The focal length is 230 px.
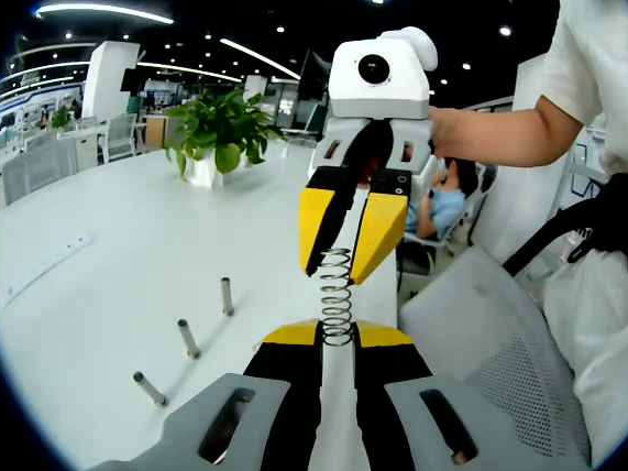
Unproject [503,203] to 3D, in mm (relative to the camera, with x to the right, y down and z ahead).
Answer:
(2228, -353, 2073)

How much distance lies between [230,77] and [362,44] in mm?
7080

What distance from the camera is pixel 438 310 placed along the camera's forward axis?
0.903 feet

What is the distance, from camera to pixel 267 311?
305 mm

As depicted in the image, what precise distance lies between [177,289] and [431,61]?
1.309ft

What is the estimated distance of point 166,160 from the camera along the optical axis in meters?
0.843

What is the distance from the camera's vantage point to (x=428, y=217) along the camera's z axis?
3.310 feet

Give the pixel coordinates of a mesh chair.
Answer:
(498,350)

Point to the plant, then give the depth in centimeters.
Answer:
(222, 130), 53.1 centimeters

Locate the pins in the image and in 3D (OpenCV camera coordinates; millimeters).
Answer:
(188,338), at (-129, 106, 197)

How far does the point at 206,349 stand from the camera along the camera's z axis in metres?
0.229

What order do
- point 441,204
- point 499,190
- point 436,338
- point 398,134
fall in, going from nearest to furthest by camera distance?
point 398,134 < point 436,338 < point 441,204 < point 499,190

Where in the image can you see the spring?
(335, 293)

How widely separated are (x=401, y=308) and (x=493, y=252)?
2635 mm

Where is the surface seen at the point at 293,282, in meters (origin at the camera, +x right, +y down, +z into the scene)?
(-0.034, 0.075, 0.371)

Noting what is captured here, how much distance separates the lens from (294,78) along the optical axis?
17.116 ft

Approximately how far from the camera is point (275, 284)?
35.9cm

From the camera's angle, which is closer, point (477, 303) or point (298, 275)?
point (477, 303)

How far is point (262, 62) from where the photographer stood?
186.51 inches

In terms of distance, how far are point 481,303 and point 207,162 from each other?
69.7 cm

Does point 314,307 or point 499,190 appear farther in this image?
point 499,190
